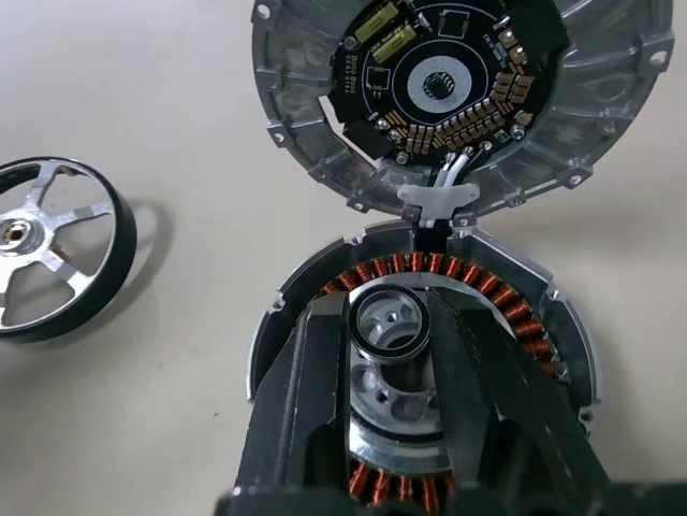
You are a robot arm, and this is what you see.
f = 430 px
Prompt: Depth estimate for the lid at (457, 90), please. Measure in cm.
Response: Roughly 10.7 centimetres.

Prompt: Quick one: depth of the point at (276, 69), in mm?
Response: Roughly 106 millimetres.

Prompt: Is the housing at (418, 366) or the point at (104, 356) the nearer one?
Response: The housing at (418, 366).

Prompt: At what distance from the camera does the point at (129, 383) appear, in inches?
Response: Roughly 6.3 inches.

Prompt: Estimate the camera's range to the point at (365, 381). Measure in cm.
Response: Roughly 10.9 centimetres.

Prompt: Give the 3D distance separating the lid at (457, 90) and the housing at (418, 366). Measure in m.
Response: Roughly 0.071 metres.

